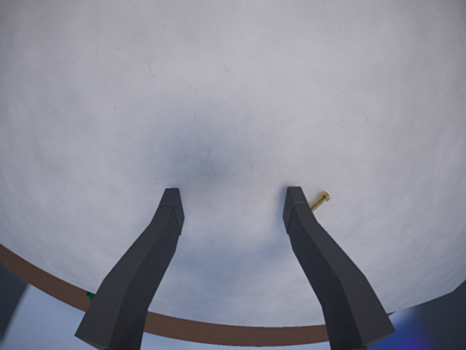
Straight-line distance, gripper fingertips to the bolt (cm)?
6.1 centimetres
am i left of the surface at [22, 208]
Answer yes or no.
no
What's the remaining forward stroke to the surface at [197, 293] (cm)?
1.2 centimetres
